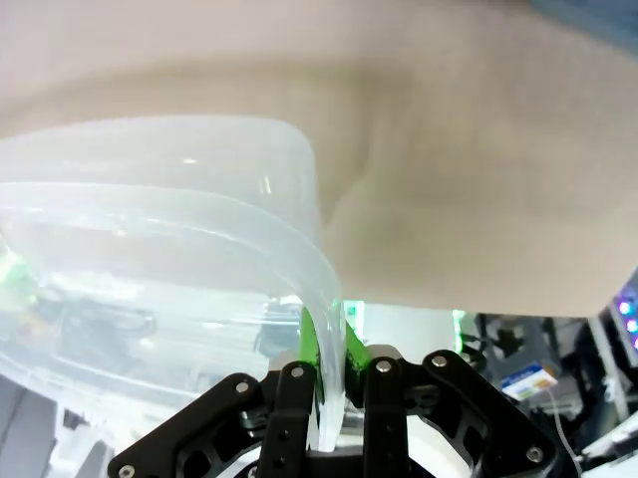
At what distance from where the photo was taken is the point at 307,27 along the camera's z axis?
180 millimetres

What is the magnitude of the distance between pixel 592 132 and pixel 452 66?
4.64 inches

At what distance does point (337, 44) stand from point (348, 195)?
10.8 cm

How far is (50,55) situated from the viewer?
0.618 ft

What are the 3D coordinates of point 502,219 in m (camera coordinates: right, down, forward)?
(0.142, -0.021, 0.257)

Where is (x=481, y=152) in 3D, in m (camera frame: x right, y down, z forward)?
(0.109, -0.063, 0.222)

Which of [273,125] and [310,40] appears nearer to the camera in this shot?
[310,40]

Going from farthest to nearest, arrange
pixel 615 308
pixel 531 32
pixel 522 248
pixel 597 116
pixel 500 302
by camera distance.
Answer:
pixel 615 308 → pixel 500 302 → pixel 522 248 → pixel 597 116 → pixel 531 32

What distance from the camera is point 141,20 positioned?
0.177 m

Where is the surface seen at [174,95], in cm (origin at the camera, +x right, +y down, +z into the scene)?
(-9.6, -10.0, 21.3)

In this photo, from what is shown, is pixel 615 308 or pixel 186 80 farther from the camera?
pixel 615 308

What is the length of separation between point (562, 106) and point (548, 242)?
0.123m

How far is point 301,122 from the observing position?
0.223 meters

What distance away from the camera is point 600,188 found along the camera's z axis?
0.733 ft

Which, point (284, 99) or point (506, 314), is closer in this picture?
point (284, 99)

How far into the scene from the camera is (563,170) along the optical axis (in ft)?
0.722

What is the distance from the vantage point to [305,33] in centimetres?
18.2

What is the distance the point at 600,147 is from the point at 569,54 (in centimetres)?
7.9

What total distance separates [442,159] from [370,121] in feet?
0.182

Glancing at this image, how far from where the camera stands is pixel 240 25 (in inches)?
7.10

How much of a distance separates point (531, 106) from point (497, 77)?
0.032 meters

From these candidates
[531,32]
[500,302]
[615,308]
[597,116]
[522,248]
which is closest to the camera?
[531,32]

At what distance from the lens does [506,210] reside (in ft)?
0.821
